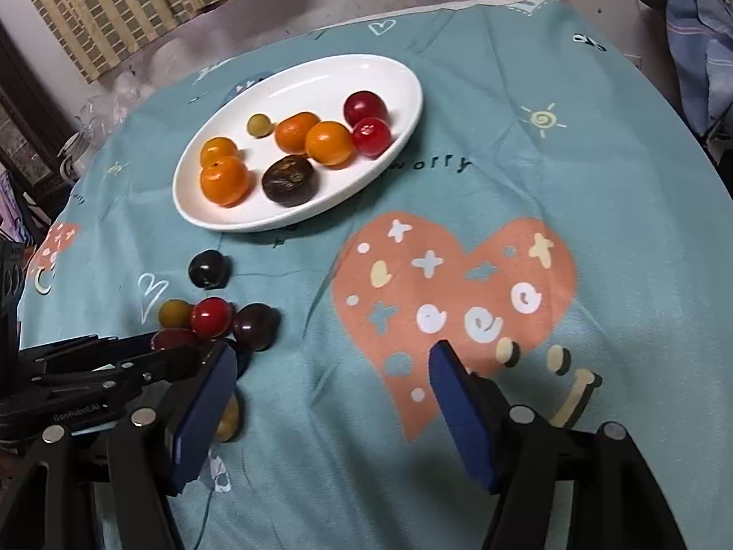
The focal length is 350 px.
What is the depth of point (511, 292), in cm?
17.4
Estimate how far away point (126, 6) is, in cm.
77.3
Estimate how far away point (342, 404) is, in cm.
17.7
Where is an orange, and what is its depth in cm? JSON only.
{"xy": [290, 133], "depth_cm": 28.3}
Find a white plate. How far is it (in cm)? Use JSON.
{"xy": [318, 85], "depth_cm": 35.9}
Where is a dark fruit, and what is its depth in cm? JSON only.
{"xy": [290, 181], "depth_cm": 25.6}
